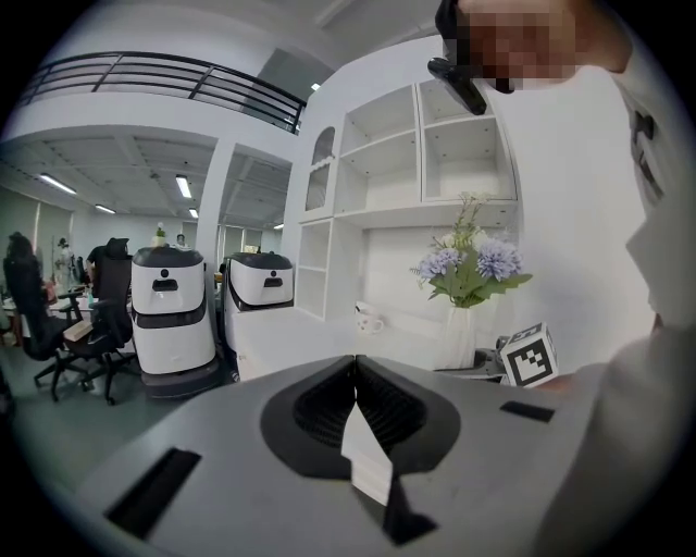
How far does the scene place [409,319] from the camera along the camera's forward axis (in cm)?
77.1

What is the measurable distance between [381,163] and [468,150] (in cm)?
42.8

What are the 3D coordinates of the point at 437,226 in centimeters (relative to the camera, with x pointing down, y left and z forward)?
(-24.1, -41.7, 70.5)

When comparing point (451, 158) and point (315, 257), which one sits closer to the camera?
point (451, 158)

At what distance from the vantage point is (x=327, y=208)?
774mm

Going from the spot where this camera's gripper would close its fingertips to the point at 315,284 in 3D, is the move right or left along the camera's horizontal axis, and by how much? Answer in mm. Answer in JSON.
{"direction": "left", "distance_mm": 213}

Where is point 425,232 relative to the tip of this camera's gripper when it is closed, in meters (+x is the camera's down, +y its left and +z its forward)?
(-0.275, -0.363, 0.634)

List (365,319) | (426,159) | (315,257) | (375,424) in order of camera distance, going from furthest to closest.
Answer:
(315,257), (365,319), (426,159), (375,424)

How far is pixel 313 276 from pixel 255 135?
1.788 metres

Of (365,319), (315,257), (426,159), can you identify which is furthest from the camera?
(315,257)

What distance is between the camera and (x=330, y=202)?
76.2 centimetres

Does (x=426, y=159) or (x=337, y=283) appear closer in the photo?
(x=426, y=159)

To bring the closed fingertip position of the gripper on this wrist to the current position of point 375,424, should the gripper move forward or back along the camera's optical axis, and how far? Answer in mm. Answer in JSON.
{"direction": "back", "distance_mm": 27}

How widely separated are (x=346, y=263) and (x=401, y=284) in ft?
1.017

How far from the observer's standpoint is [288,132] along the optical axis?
153.2 centimetres

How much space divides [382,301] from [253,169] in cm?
263.2

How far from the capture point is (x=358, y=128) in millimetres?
741

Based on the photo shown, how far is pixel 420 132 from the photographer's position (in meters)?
0.480

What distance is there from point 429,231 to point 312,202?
631 mm

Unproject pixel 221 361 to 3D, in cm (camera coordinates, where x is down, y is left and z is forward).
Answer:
(66.5, 101.0, 101.7)

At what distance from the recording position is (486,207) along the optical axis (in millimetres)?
406

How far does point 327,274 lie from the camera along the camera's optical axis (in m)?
0.779

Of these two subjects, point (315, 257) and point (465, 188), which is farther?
point (315, 257)

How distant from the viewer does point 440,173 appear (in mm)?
639

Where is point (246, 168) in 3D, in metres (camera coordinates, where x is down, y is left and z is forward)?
(-1.646, 1.548, 1.956)

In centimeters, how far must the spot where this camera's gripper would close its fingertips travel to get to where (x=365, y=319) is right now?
59.6

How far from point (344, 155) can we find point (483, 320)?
3.251ft
